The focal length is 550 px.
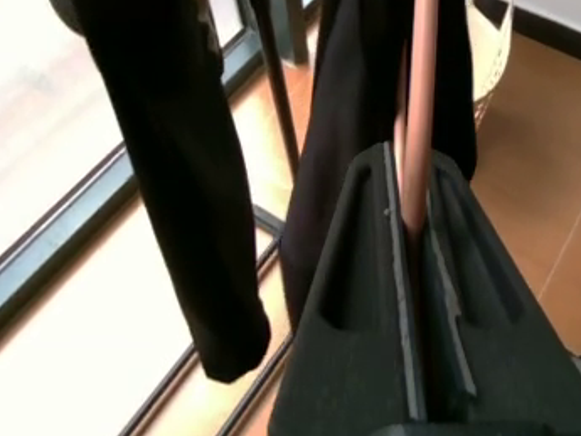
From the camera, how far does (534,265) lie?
3.943 feet

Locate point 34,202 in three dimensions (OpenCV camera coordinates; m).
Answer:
(-0.557, -0.037, 1.290)

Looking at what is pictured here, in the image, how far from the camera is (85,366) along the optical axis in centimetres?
120.4

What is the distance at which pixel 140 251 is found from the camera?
1.321 metres

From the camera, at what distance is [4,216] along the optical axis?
122.4 cm

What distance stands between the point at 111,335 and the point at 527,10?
1.352 m

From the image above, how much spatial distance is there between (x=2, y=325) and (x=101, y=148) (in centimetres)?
44.3

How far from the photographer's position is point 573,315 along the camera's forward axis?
3.730 ft

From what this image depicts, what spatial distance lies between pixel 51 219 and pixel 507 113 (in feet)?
3.808

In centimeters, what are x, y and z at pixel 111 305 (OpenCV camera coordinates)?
(-38.0, 18.7, 126.3)

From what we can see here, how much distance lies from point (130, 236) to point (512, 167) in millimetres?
945

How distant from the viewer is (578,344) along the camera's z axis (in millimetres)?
1105

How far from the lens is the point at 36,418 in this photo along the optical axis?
3.818ft

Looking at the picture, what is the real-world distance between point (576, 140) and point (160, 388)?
1155 mm

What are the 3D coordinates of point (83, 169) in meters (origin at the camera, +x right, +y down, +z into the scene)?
(-0.482, -0.119, 1.364)

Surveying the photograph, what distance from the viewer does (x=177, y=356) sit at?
3.910ft

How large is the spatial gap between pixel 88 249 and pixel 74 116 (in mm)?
304

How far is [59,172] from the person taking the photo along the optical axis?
1319 mm
